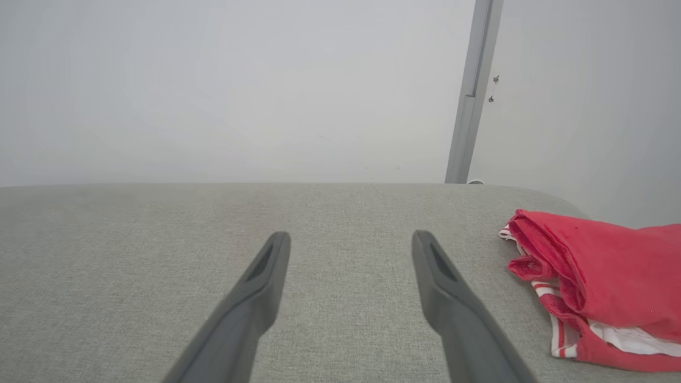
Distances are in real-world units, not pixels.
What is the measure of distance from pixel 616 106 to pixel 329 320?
78.5 cm

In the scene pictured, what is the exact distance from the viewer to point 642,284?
0.736 feet

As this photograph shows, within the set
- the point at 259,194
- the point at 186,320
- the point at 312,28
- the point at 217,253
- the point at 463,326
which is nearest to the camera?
the point at 463,326

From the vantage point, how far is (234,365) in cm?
6.6

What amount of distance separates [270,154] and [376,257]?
403 mm

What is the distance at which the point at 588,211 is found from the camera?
74.7 cm

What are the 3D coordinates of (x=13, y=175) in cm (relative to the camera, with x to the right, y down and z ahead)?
(-71.2, -3.6, 62.5)

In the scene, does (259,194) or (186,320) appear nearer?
(186,320)

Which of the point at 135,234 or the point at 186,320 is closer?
the point at 186,320

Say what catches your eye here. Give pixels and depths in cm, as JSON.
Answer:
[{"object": "garment", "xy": [624, 273], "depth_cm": 23.0}]

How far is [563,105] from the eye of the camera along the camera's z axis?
625mm

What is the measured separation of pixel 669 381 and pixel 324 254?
27.6cm

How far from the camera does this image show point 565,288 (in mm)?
228

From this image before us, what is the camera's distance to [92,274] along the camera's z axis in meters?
0.283

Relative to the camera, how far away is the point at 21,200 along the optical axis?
1.451ft

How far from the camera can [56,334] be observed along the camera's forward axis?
230 mm

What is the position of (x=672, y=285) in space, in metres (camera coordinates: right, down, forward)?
(0.266, 0.075, 0.224)

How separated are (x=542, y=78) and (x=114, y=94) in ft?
2.781
